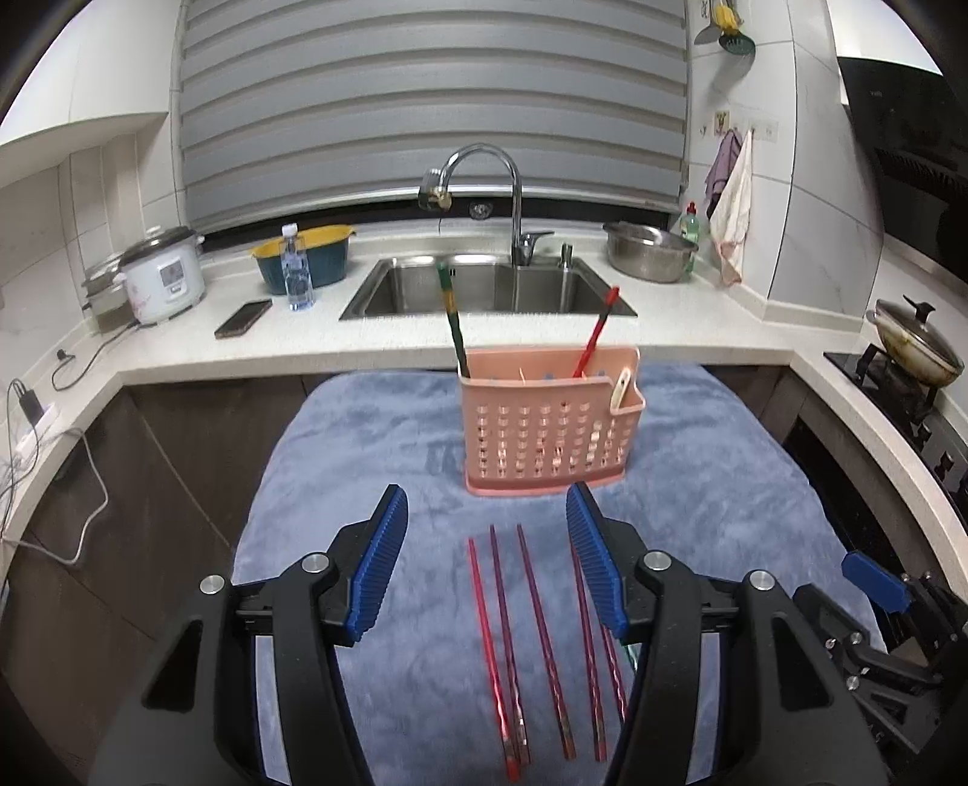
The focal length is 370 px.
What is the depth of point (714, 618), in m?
0.056
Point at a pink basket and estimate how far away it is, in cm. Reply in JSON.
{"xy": [539, 429], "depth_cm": 34.7}
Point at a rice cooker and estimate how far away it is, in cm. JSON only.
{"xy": [173, 288], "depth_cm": 68.2}
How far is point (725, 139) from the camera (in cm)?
66.8
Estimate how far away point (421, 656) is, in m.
0.245
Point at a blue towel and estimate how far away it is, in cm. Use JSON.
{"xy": [711, 492], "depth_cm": 37.2}
